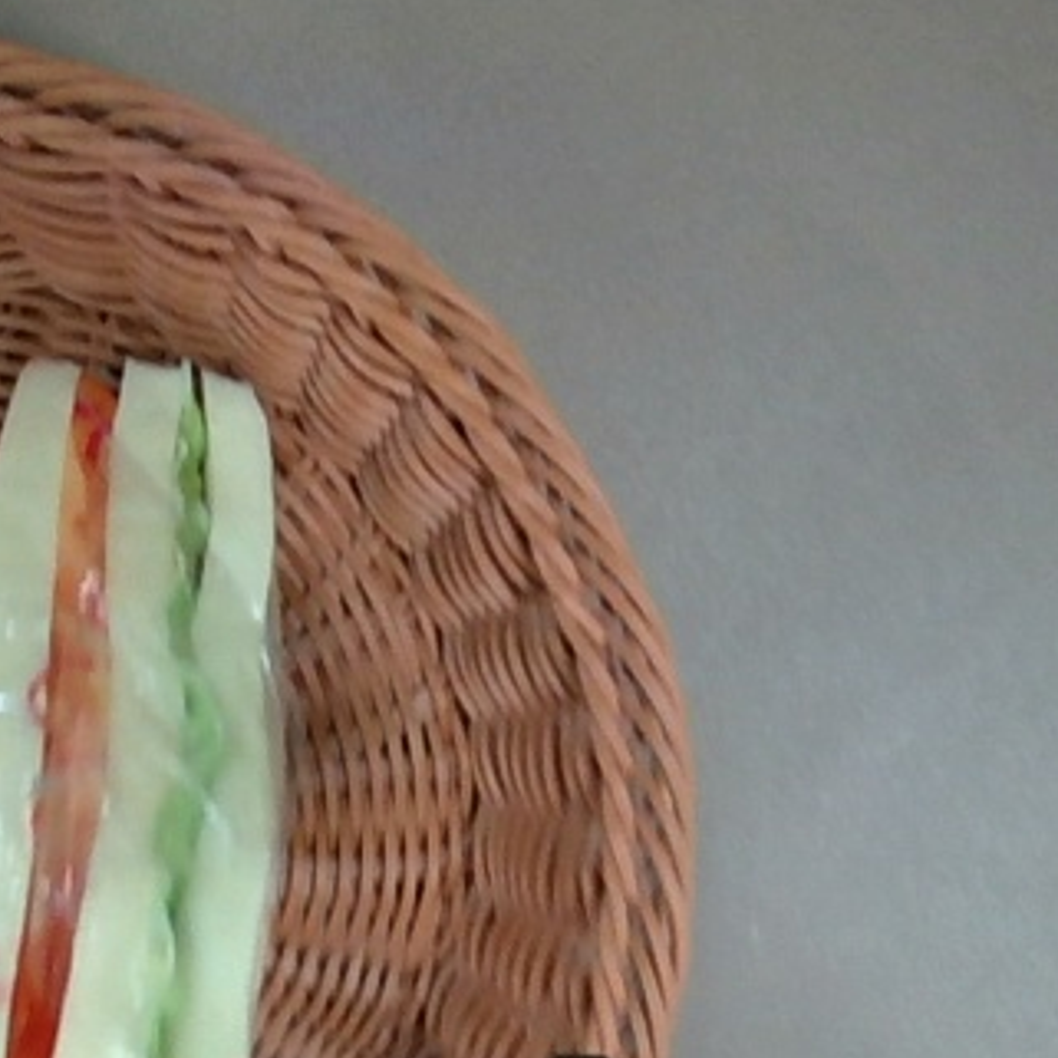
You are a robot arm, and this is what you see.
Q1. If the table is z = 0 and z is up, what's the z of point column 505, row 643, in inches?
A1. It's 1.4 inches up.

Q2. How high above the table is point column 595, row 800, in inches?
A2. Its height is 2.0 inches.

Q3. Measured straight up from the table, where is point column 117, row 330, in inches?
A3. Its height is 0.7 inches.

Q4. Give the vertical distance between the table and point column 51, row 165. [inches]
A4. It's 1.9 inches up.

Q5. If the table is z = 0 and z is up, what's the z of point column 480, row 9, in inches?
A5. It's 0.0 inches up.

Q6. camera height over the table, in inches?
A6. It's 10.8 inches up.

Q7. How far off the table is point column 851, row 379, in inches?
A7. It's 0.0 inches up.

